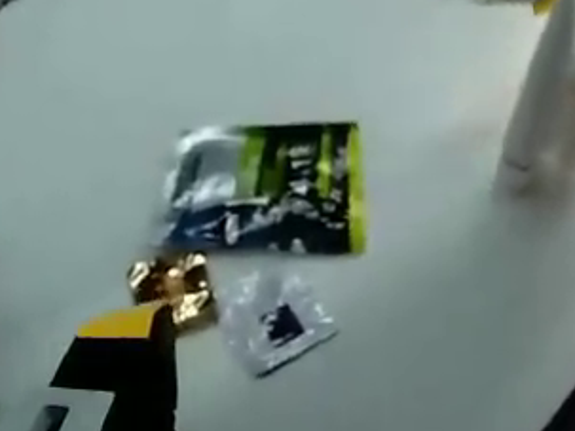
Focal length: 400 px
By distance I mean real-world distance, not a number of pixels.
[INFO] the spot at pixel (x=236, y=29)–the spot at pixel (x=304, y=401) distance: 15.4in.
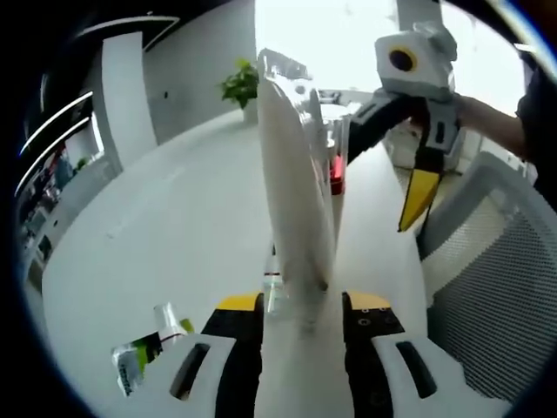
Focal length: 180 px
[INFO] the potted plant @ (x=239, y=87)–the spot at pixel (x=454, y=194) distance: 38.5in.
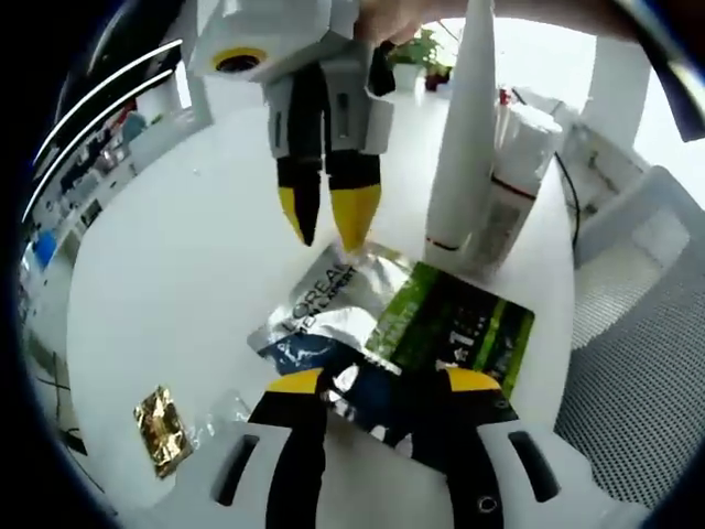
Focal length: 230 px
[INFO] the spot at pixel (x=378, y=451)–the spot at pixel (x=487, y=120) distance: 6.5in.
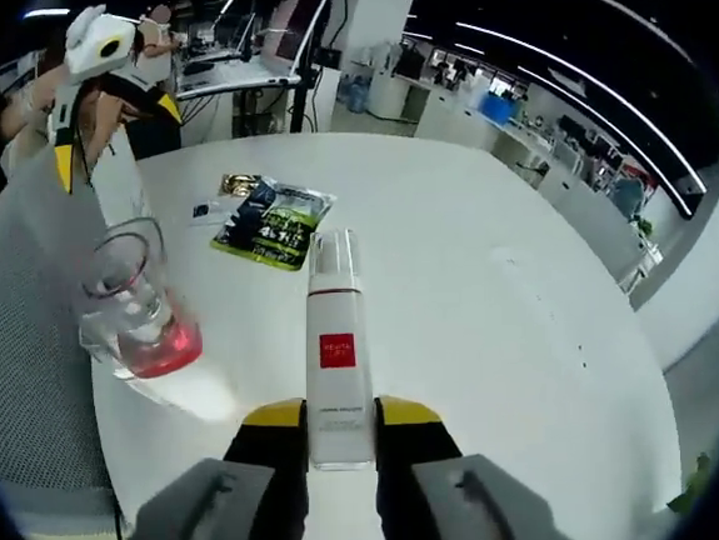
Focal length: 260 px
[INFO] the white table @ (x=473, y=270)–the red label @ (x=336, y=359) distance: 12.1in.
